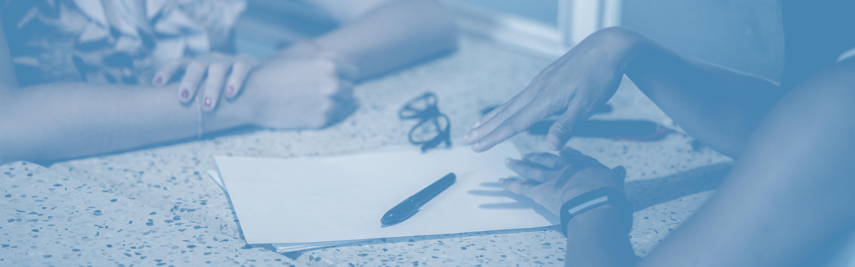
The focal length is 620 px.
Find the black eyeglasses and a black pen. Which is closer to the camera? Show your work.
Black eyeglasses: at (427, 122), depth ≈ 111.9 cm
Black pen: at (416, 201), depth ≈ 81.2 cm
Depths: 81.2 < 111.9
Answer: black pen
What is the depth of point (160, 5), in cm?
114.6
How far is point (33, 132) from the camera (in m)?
0.926
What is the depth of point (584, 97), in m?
0.791
